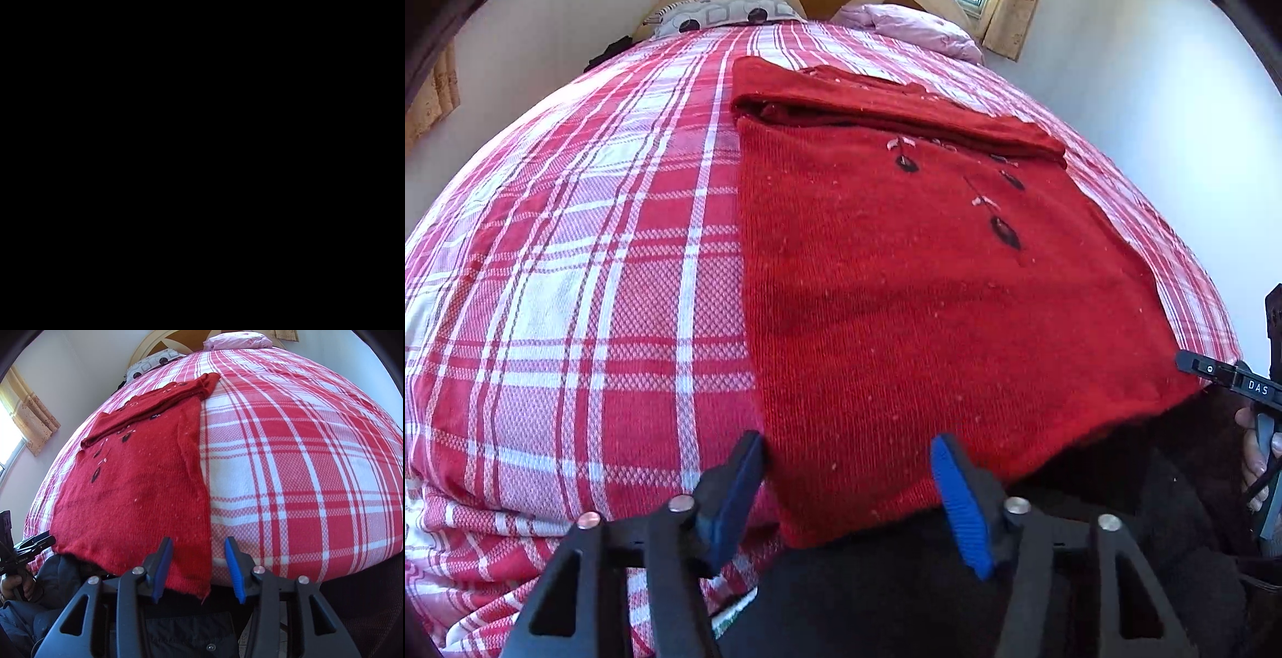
pixel 123,612 distance to camera	4.5 cm.
pixel 201,497 distance to camera	13.8 cm.
farther from lens, pixel 323,519 or pixel 86,450	Pixel 86,450.
pixel 274,509 range from camera	11.8 cm.
estimated depth of pixel 165,525	13.8 cm.
pixel 201,497 ↔ pixel 323,519 distance	11.5 cm.
pixel 240,536 depth value	12.0 cm.
